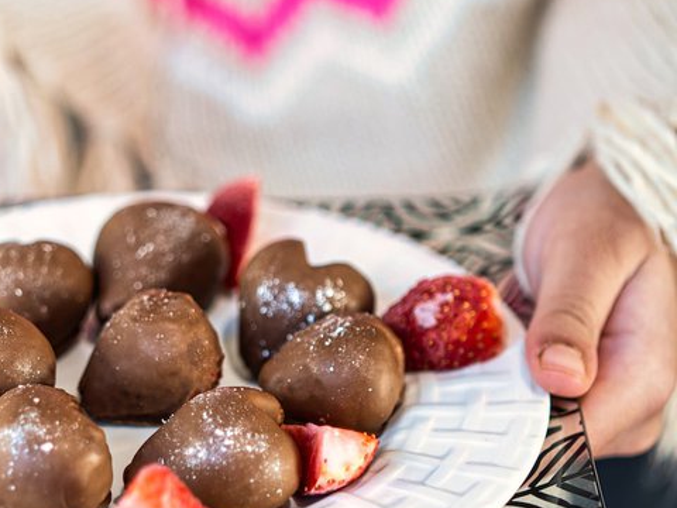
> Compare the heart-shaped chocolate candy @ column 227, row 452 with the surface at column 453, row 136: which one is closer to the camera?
The heart-shaped chocolate candy @ column 227, row 452
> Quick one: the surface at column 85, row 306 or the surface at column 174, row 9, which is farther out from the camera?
The surface at column 174, row 9
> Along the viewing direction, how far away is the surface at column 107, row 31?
1058 mm
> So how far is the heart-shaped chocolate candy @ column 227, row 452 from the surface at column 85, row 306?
137 mm
